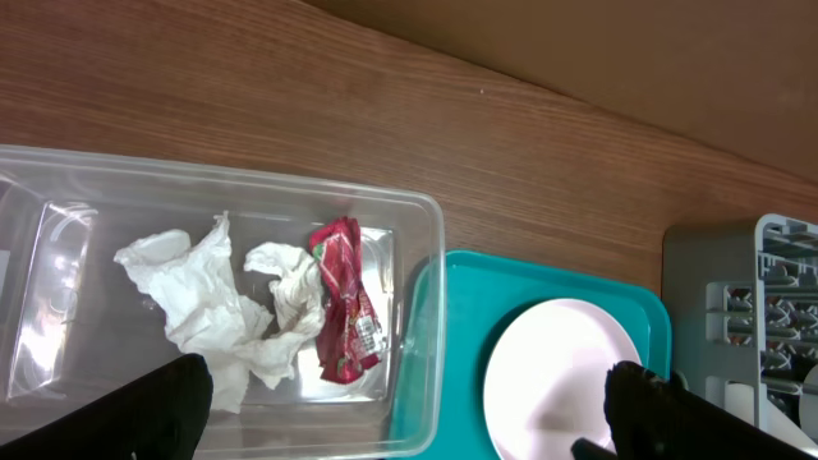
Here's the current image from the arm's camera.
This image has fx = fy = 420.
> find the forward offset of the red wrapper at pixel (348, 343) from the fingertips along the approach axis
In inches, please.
7.7 inches from the fingertips.
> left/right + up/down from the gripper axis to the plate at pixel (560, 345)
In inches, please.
To line the gripper up with the plate at pixel (560, 345) in its own frame, it should move 6.1 inches right and 8.8 inches down.
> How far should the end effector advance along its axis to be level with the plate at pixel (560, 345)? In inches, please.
About 10.4 inches along the axis.
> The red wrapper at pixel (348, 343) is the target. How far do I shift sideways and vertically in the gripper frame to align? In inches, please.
The gripper should go 2.0 inches left and 6.3 inches down.
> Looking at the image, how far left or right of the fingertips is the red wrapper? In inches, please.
That's 2.0 inches left.
